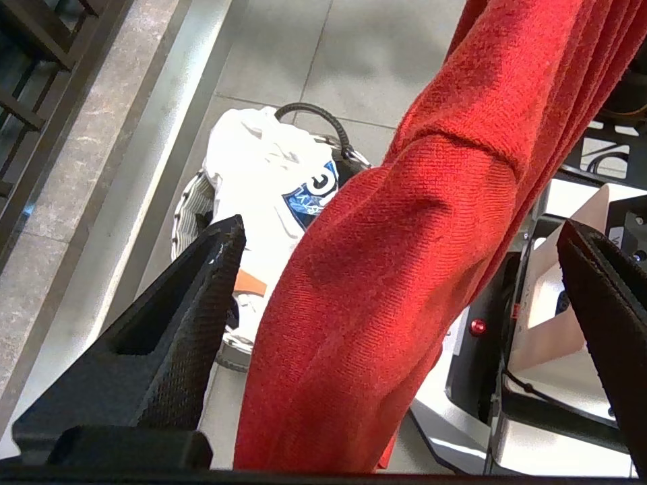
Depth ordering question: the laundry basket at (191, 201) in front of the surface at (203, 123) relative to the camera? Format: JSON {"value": true}
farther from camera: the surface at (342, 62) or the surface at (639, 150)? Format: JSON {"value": "surface at (342, 62)"}
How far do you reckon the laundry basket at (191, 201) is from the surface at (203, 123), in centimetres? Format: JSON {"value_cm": 52}
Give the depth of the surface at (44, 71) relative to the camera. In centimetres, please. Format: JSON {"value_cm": 87}
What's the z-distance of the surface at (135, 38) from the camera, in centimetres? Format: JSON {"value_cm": 95}
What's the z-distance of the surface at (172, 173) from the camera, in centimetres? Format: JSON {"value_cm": 113}
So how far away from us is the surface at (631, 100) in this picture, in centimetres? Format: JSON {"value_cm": 53}
